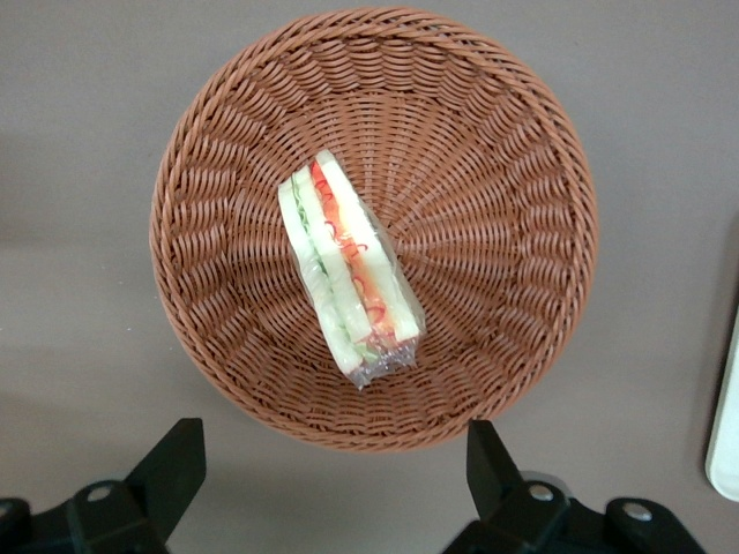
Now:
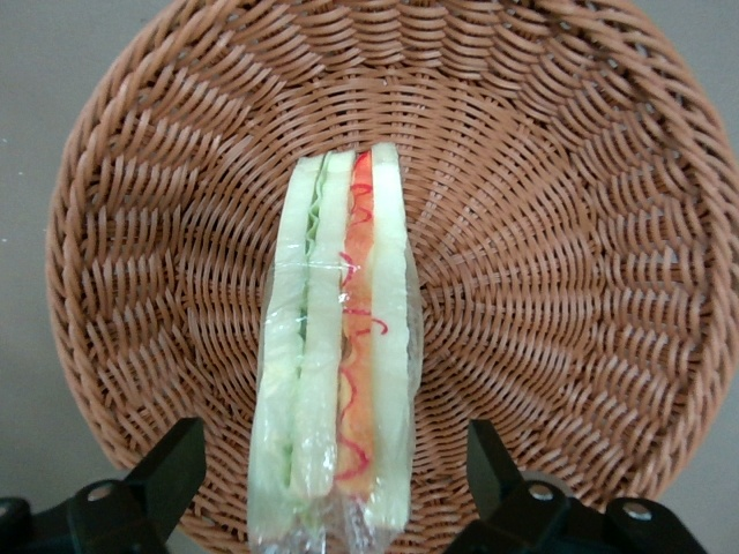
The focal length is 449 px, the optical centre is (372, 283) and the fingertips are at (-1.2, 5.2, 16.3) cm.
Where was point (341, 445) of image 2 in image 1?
[368, 311]
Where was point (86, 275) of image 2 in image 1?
[192, 313]
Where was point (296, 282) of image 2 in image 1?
[308, 248]
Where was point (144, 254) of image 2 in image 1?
[217, 290]
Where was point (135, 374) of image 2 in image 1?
[246, 363]
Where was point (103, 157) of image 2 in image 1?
[171, 240]
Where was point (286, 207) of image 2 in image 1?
[284, 215]
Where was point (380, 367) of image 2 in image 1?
[371, 265]
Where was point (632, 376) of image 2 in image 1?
[543, 267]
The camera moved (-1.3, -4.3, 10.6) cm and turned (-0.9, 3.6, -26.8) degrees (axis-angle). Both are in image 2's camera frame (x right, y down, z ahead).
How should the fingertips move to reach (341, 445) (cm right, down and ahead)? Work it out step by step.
Match in image 1: (368, 311)
Lens distortion: small
Corrected for the turn = (368, 311) rotated by (0.9, -3.6, 26.8) degrees = (330, 293)
Shift in y = 293 − 445 = -152 px
Pixels from centre = 293 − 283 = 10 px
Depth = (focal length × move down − pixels from centre × move ahead) ÷ shift = (449 × (-4.3) − 10 × 10.6) ÷ (-152) = (-1930.7 − 106) ÷ (-152) = -2036.7 ÷ (-152) = 13.4 cm
Right of the camera = (x − centre x) × depth ÷ focal length = (341 − 372) × 13.4 ÷ 449 = -0.9 cm
Down from the camera = (y − centre y) × depth ÷ focal length = (445 − 283) × 13.4 ÷ 449 = 4.8 cm
Offset = (right, down, depth) − fingertips = (-0.9, 4.8, 13.4) − (-1.2, 5.2, 16.3) = (0.3, -0.4, -2.9) cm
Between the fingers? maybe
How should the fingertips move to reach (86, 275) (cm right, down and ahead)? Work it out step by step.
Match in image 1: (192, 313)
Lens distortion: small
Corrected for the turn = (192, 313) rotated by (0.9, -3.6, 26.8) degrees = (167, 214)
Shift in x = 167 − 86 = 81 px
Pixels from centre = 167 − 372 = -205 px
Depth = (focal length × move right − pixels from centre × move ahead) ÷ shift = (449 × (-1.3) − (-205) × 10.6) ÷ 81 = (-583.7 − (-2173)) ÷ 81 = 1589.3 ÷ 81 = 19.6 cm
Right of the camera = (x − centre x) × depth ÷ focal length = (86 − 372) × 19.6 ÷ 449 = -12.5 cm
Down from the camera = (y − centre y) × depth ÷ focal length = (275 − 283) × 19.6 ÷ 449 = -0.3 cm
Offset = (right, down, depth) − fingertips = (-12.5, -0.3, 19.6) − (-1.2, 5.2, 16.3) = (-11.3, -5.5, 3.3) cm
Between the fingers? no
